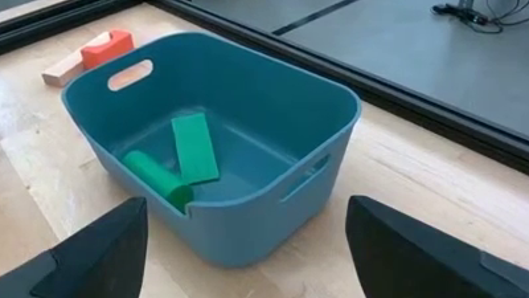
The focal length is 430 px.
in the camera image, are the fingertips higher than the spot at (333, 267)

Yes.

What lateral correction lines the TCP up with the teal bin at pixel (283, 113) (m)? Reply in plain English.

The lateral move that lines the hand up with the teal bin is 0.05 meters to the right.

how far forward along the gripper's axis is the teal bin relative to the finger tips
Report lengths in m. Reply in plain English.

The approach-axis offset between the TCP and the teal bin is 0.23 meters.

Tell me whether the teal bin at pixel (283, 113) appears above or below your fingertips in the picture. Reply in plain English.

The teal bin at pixel (283, 113) appears above the fingertips in the picture.

